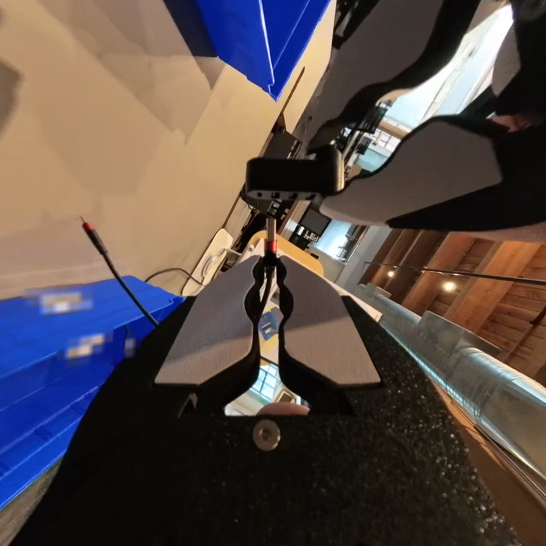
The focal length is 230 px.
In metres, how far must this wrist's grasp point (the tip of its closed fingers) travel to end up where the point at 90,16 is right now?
0.254

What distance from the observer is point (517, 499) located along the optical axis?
4.610ft

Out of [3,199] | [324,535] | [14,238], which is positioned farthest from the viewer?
[14,238]

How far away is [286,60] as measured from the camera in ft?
1.068

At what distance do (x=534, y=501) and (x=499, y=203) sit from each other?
94.03 inches

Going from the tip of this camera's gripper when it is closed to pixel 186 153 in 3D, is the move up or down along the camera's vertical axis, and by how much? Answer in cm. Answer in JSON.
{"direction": "up", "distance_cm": 18.7}

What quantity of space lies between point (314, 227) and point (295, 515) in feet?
8.989

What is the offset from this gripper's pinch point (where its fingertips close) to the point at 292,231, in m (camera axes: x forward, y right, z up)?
(2.387, 0.221, 0.455)

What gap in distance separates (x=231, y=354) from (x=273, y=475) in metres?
0.033

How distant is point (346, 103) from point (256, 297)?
94 millimetres

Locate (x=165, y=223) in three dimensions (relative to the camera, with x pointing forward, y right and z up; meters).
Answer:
(0.419, -0.197, 0.090)

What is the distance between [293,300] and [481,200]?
69 millimetres

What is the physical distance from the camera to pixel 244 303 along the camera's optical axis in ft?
0.301

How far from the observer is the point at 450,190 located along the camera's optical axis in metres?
0.077

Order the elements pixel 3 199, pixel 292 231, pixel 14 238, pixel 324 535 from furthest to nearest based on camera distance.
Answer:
pixel 292 231 > pixel 14 238 > pixel 3 199 > pixel 324 535

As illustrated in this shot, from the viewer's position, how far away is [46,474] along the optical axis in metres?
2.122

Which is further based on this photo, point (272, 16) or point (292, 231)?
point (292, 231)

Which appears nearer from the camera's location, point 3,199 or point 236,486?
point 236,486

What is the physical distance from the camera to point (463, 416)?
2.137 m

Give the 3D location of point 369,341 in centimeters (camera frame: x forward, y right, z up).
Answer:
(7.6, 3.2, -2.3)

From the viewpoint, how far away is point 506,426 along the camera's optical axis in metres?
1.389

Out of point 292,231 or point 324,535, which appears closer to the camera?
point 324,535

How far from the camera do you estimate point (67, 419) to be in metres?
0.338

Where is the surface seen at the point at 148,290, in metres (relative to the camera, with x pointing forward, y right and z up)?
(0.379, -0.206, -0.029)

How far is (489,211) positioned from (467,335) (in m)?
2.647

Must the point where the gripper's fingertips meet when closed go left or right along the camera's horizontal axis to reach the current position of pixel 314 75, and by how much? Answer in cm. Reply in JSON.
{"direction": "right", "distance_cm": 12.7}

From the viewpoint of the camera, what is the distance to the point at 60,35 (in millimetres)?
179
